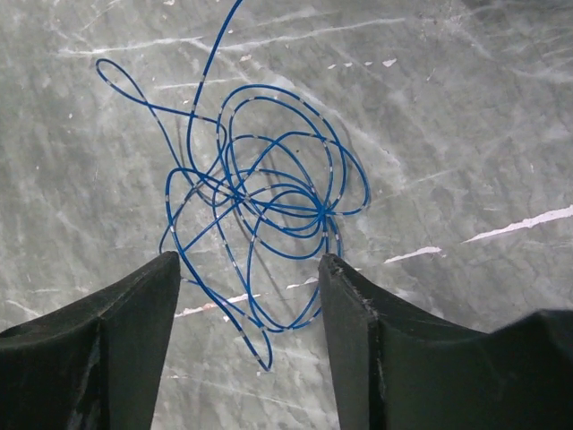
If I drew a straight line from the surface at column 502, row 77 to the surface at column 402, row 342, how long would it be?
roughly 18.3 cm
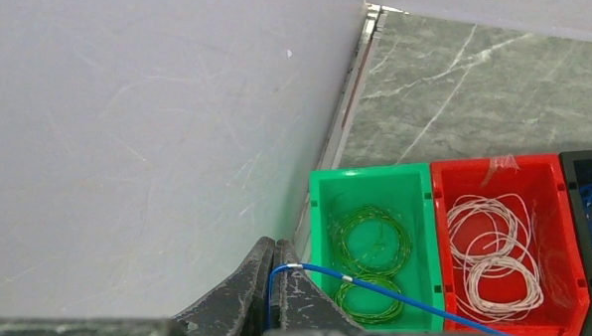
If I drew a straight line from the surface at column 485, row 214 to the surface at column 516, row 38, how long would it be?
roughly 23.9 cm
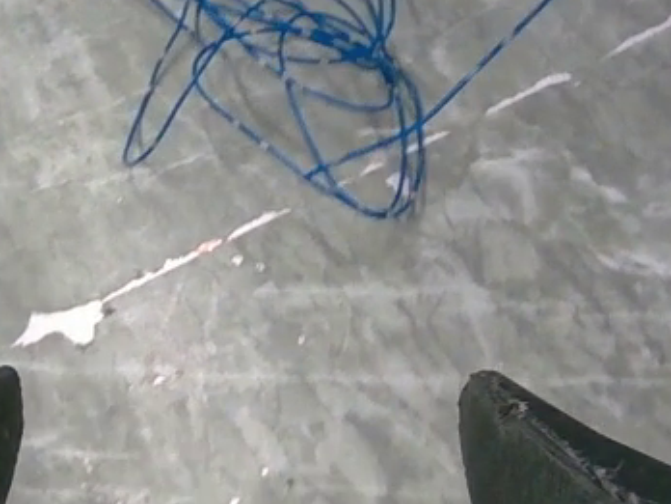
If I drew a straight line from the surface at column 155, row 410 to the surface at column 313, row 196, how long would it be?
roughly 9.2 cm
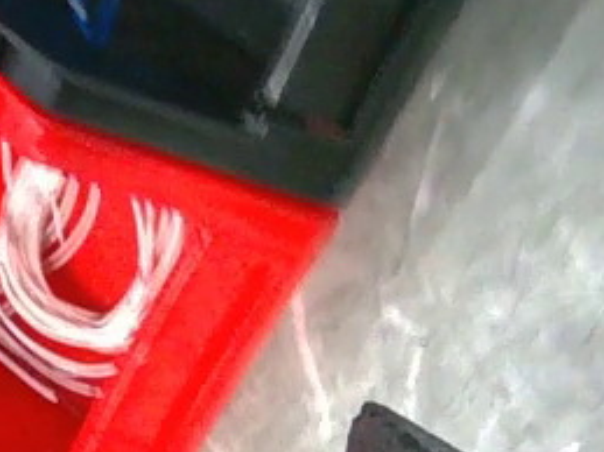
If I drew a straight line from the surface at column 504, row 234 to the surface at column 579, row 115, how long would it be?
roughly 2.9 cm
